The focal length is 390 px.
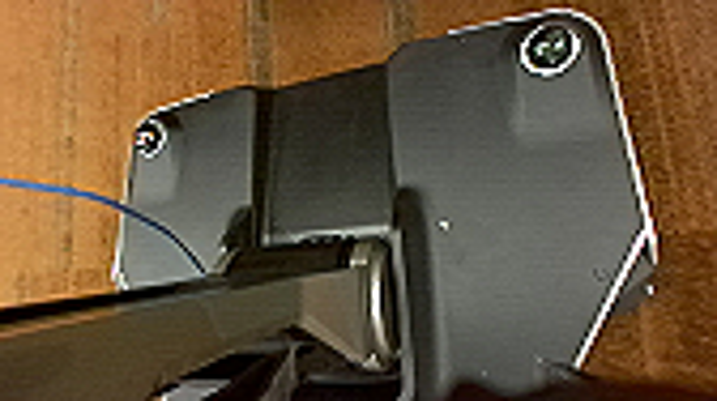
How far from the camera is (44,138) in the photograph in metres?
1.08

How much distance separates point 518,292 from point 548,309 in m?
0.03

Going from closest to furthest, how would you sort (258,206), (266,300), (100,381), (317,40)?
(100,381) → (266,300) → (258,206) → (317,40)

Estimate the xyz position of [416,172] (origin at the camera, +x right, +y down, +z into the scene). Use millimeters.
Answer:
(63, -30, 415)

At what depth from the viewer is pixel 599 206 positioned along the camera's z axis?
0.36 meters

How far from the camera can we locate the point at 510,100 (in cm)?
39.9

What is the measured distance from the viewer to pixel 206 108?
1.827 ft

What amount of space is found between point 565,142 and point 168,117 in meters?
0.53

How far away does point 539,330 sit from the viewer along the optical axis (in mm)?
353

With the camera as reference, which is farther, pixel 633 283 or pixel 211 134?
pixel 211 134

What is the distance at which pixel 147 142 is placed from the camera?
566 mm

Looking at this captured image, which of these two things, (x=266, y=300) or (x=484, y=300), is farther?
(x=484, y=300)

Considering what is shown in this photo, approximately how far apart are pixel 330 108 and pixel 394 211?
0.605 ft

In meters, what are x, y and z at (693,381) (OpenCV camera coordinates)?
(0.483, 0.262, 0.552)

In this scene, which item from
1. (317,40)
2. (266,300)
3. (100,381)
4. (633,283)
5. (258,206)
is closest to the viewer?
(100,381)

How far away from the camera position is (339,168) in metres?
0.48

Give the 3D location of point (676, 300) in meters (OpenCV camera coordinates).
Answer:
(0.477, 0.150, 0.575)

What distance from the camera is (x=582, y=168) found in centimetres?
36.8

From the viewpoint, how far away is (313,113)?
1.714 ft

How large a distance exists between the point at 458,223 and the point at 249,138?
0.980ft

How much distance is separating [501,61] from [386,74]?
0.13m

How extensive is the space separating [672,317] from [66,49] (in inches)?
59.55

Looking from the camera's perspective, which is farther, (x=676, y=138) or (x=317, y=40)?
(x=317, y=40)
